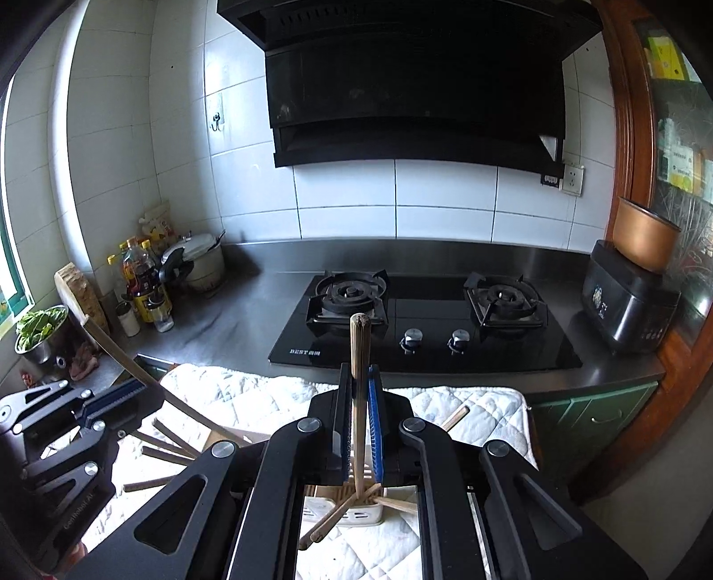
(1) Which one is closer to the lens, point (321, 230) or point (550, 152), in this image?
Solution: point (550, 152)
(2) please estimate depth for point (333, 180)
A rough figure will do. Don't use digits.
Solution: eighty-two centimetres
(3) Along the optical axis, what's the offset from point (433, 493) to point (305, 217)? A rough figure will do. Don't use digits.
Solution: eighty-five centimetres
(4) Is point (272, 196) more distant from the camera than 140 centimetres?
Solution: no
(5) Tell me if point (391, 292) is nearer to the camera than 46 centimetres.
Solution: no
